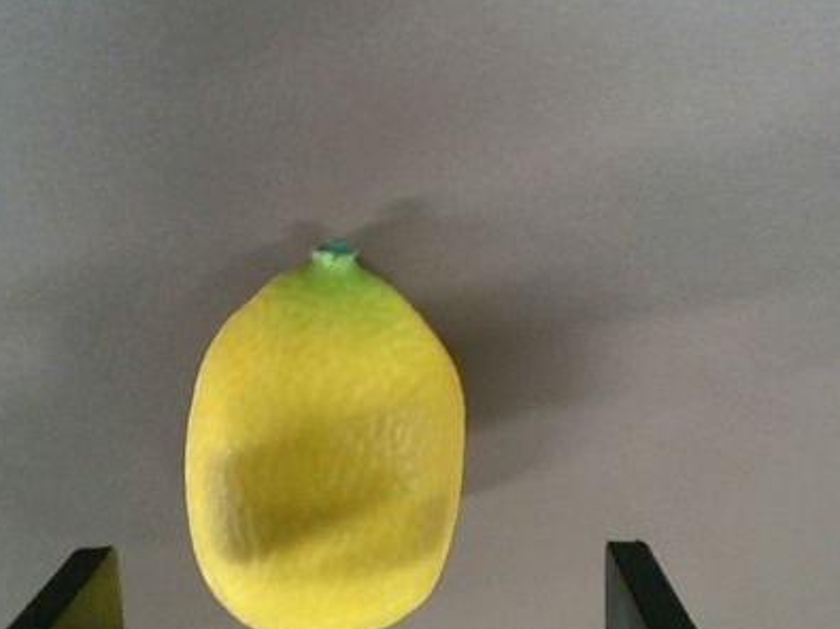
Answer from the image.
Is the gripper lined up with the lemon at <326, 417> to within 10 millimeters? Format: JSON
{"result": false}
